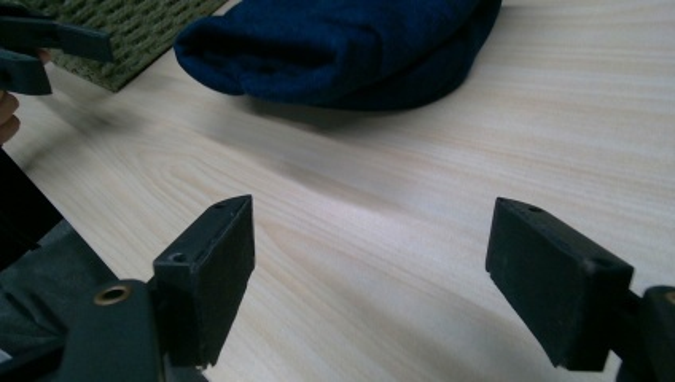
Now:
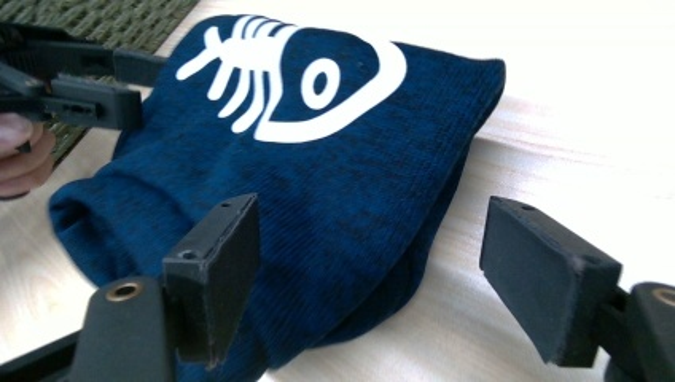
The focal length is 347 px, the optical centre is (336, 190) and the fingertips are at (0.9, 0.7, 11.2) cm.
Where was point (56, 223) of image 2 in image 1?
[180, 54]
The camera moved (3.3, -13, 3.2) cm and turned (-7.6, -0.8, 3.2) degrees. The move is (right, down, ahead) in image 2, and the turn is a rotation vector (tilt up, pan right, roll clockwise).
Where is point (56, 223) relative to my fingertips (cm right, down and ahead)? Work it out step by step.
Same point in image 1: (180, 54)
Lens distortion: small
Without the rotation = (180, 54) rotated by (7.6, 0.8, -3.2) degrees = (167, 8)
Shift in y = 8 - 223 = -215 px
Pixels from centre = 8 - 190 = -182 px
Depth = (focal length * move down - pixels from centre * move ahead) / shift = (347 * (-13) - (-182) * 3.2) / (-215) = (-4511 - (-582.4)) / (-215) = -3928.6 / (-215) = 18.3 cm
Right of the camera ≈ -15.0 cm
Down from the camera ≈ 1.8 cm
From the fingertips = (right, down, depth) - fingertips = (-15.0, 1.8, 18.3) - (0.9, 0.7, 11.2) = (-15.9, 1.1, 7.1) cm
Is that point where the fingertips would close? no
